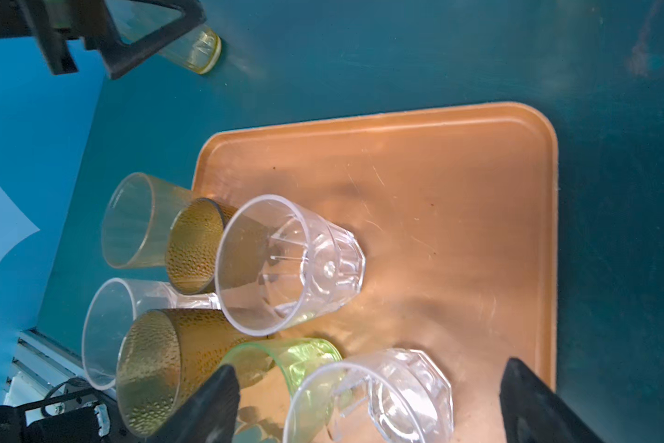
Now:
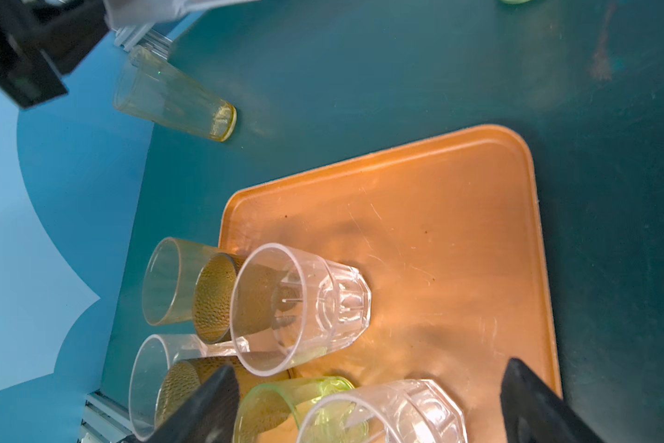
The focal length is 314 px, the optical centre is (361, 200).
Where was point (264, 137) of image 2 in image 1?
[253, 76]
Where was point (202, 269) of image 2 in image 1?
[179, 213]
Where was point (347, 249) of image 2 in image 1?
[343, 211]
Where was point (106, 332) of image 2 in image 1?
[45, 268]
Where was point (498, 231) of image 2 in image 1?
[509, 214]
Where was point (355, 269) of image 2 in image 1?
[350, 233]
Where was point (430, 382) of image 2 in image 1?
[421, 353]
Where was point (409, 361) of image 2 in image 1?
[399, 331]
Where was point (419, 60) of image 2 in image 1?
[444, 20]
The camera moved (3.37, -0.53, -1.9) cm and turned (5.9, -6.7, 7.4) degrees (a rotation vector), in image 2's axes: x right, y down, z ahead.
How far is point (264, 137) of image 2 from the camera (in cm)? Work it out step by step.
Match in image 1: (253, 76)
Lens distortion: small, but non-square pixels can throw off triangulation
Estimated depth ≈ 44.2 cm
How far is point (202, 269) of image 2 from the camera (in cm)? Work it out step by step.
Match in image 1: (179, 213)
Lens distortion: small
With the camera's turn undone = (179, 213) rotated by (-5.9, 6.7, -7.4) degrees = (228, 264)
Shift in x = 228 - 202 = 26 px
Pixels from centre = 228 - 361 = -133 px
Depth = (focal length × move right - pixels from centre × move ahead) / shift = (314 × 3.37 - (-133) × (-1.9)) / 26 = (1058.18 - 252.7) / 26 = 805.48 / 26 = 31.0 cm
